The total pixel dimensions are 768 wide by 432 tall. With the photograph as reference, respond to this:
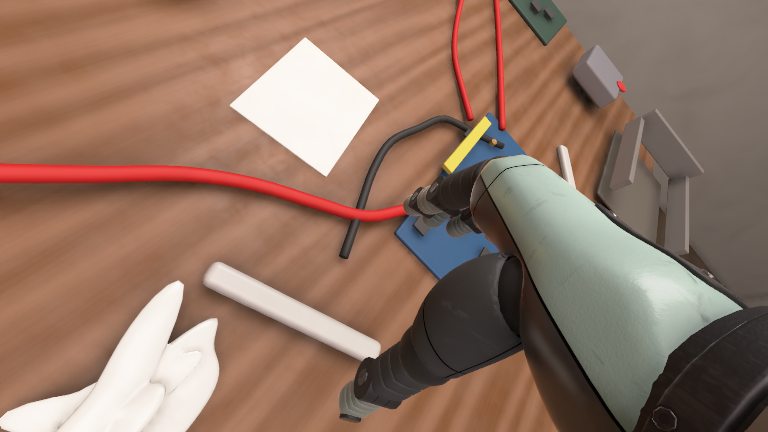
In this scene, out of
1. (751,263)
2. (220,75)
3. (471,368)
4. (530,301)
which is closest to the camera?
(530,301)

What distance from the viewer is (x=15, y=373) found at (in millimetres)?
249

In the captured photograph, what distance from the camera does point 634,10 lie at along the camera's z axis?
7.605ft

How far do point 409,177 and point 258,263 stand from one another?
0.256 metres

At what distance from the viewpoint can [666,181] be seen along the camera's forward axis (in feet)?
9.286

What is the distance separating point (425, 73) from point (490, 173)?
564 mm

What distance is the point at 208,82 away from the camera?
1.332 feet

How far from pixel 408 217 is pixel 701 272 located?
1.353 ft

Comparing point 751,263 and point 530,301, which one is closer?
point 530,301

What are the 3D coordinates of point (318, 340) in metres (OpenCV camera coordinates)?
(-0.070, 0.132, 0.367)

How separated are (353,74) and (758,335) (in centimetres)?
54.9

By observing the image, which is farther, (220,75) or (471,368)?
(220,75)

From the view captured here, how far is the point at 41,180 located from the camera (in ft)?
0.903

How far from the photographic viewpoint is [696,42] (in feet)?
7.380

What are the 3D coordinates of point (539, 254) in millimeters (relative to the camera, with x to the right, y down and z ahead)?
(39, 10, 87)

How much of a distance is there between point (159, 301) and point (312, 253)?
154 millimetres

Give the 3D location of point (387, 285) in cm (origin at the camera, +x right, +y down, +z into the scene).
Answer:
(0.4, 8.7, 43.5)

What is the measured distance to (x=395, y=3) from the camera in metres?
0.664

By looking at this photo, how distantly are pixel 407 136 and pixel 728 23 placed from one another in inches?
111.09

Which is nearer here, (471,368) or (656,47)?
(471,368)

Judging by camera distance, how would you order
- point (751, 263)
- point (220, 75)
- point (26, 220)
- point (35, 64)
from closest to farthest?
1. point (26, 220)
2. point (35, 64)
3. point (220, 75)
4. point (751, 263)

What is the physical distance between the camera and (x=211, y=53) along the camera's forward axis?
42.2 cm

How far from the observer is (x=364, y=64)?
55.7 centimetres
